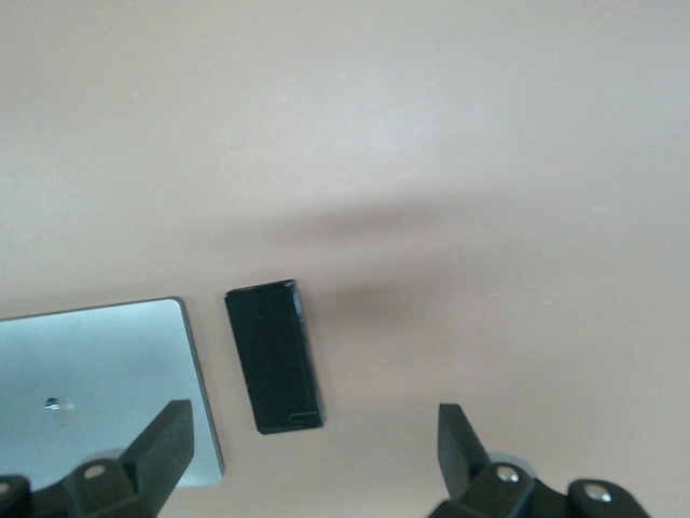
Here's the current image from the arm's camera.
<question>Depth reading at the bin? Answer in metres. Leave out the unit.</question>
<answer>Not in this picture.</answer>
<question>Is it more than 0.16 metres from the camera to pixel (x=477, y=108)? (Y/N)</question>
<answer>Y.</answer>
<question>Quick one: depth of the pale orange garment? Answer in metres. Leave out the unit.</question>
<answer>Not in the image.</answer>
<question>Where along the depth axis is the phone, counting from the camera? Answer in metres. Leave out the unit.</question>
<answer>0.418</answer>
